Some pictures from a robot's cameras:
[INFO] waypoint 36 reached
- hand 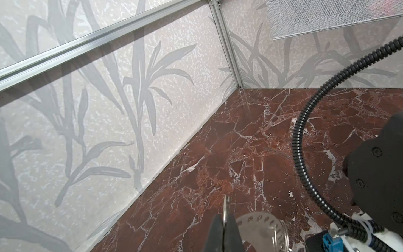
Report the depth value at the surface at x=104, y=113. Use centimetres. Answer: Approximately 53.8 cm
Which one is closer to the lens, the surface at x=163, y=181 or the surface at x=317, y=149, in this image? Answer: The surface at x=317, y=149
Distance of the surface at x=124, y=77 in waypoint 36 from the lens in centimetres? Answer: Approximately 56.2 cm
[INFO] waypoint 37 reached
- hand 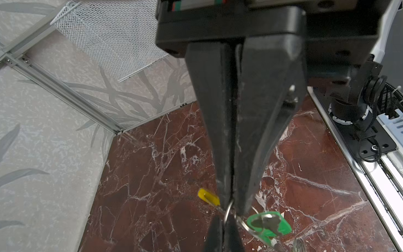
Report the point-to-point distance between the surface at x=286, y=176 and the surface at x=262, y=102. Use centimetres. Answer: Approximately 35.4 cm
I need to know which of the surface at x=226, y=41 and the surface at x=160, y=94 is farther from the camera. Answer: The surface at x=160, y=94
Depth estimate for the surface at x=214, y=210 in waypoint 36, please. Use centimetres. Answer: Approximately 43.3 cm
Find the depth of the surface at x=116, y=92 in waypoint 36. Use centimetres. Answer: Approximately 55.3 cm
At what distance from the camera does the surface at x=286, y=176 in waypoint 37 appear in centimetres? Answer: Approximately 37.0 cm
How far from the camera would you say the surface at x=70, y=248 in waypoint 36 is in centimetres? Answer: Approximately 51.8 cm
